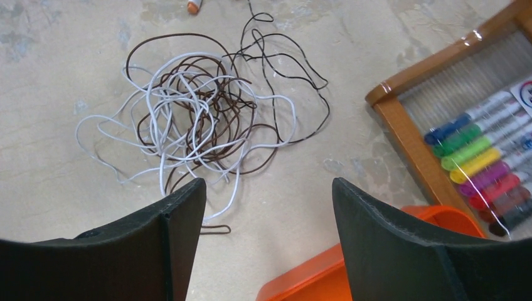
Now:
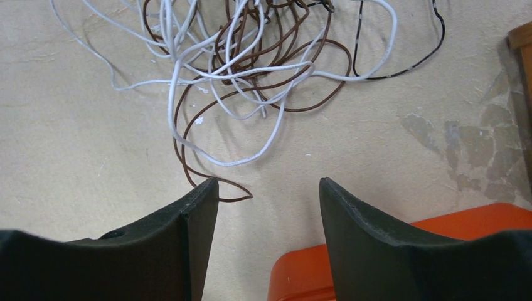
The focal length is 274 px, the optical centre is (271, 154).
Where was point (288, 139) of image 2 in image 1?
[247, 194]
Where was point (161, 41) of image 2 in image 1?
[150, 145]
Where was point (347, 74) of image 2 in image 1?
[277, 143]
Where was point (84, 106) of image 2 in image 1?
[95, 202]
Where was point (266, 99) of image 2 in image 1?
[226, 168]
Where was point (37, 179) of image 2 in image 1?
hidden
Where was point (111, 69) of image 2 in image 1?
[115, 171]
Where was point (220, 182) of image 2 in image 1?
[203, 237]
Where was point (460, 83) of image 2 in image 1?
[351, 133]
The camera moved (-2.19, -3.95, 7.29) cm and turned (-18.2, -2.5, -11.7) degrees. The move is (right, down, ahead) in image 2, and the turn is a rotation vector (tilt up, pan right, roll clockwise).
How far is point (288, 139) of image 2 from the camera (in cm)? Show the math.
Match in image 1: (247, 194)
Lens distortion: small
Without the rotation = (247, 194) rotated by (18.2, 2.5, 11.7) degrees = (260, 102)
Parallax in y = 102 − 139 = -37 px
Pixels from centre = 102 − 154 = -52 px
Depth = (focal length × move down − pixels from centre × move ahead) ÷ parallax = (274 × (-3.95) − (-52) × 7.29) ÷ (-37) = (-1082.3 − (-379.08)) ÷ (-37) = -703.22 ÷ (-37) = 19.0 cm
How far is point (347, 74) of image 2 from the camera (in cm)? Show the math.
Match in image 1: (277, 143)
Lens distortion: small
Without the rotation = (277, 143) rotated by (18.2, 2.5, 11.7) degrees = (301, 55)
Parallax in x = 301 − 347 = -46 px
Pixels from centre = 301 − 271 = 30 px
Depth = (focal length × move right − pixels from centre × move ahead) ÷ parallax = (274 × (-2.19) − 30 × 7.29) ÷ (-46) = (-600.06 − 218.7) ÷ (-46) = -818.76 ÷ (-46) = 17.8 cm
